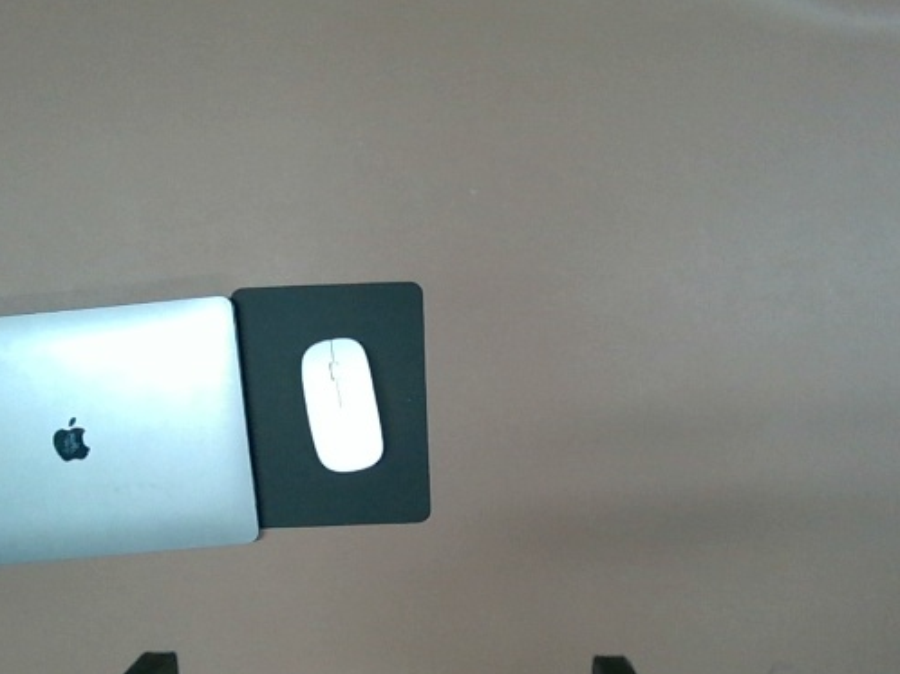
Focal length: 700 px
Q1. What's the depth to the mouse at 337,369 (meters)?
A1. 0.588 m

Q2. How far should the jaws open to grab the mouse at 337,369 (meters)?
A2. 0.056 m

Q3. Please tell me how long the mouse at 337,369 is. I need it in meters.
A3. 0.112 m

